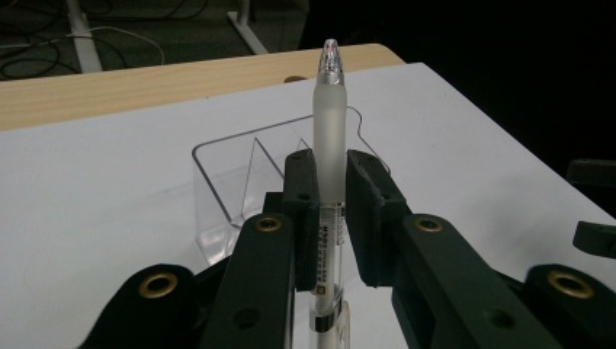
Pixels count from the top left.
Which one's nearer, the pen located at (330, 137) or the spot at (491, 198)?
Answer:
The pen located at (330, 137)
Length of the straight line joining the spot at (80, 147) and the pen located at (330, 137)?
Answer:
About 28 centimetres
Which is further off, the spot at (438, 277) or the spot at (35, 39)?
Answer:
The spot at (35, 39)
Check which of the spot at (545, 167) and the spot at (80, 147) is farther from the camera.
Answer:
The spot at (545, 167)
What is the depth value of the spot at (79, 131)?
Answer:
About 29 centimetres
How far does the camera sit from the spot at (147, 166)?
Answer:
About 28 centimetres
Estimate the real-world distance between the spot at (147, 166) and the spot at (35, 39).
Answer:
About 149 centimetres
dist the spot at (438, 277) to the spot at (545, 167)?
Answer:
About 50 centimetres
